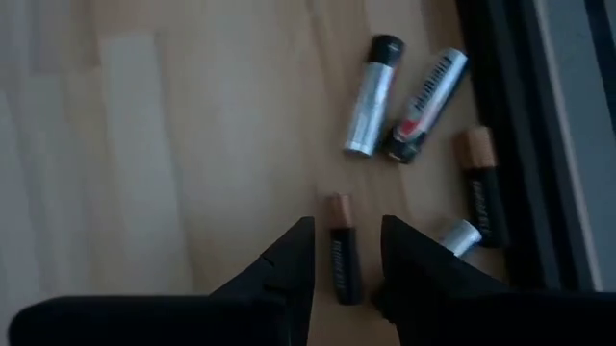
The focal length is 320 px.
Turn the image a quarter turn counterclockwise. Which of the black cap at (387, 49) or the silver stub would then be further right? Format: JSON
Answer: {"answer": "the silver stub"}
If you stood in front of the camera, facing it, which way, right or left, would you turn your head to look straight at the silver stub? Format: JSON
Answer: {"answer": "left"}
